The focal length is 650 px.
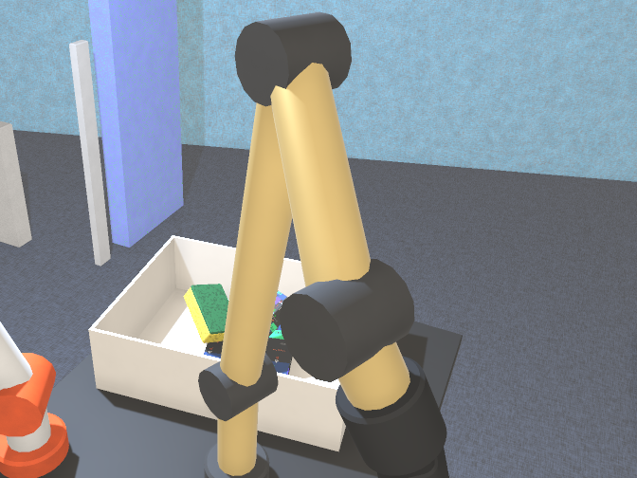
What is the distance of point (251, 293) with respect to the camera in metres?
0.689

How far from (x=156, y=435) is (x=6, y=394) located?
0.240 m

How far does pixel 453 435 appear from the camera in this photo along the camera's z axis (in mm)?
2266

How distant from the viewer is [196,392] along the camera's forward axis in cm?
97.4

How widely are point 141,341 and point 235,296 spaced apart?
0.317 metres

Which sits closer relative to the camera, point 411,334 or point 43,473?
point 43,473

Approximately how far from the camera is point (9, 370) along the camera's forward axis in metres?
0.802

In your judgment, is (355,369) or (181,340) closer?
(355,369)

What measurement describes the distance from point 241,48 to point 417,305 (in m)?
2.455

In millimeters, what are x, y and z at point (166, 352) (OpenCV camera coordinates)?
(-225, 168, 949)

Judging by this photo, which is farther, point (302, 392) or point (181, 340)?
point (181, 340)

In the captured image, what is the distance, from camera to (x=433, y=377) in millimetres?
1117

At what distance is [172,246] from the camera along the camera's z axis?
3.977 ft

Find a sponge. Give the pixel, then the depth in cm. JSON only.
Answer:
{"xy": [208, 310], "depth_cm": 108.9}

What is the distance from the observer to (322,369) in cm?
46.4

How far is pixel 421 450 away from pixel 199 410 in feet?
1.845

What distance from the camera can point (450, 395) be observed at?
2433 mm

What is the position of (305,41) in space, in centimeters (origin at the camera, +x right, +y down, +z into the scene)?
(-1.1, -16.0, 52.6)
